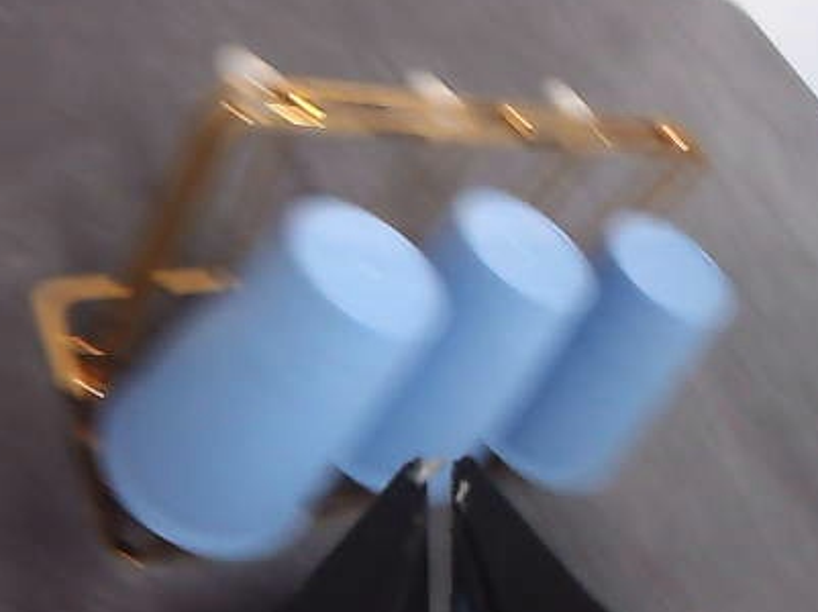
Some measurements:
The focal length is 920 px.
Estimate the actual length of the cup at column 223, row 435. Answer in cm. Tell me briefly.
12.7 centimeters.
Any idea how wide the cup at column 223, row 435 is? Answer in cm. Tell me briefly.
Looks like 6.7 centimeters.
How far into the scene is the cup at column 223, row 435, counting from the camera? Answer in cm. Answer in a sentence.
Its depth is about 29.1 centimeters.
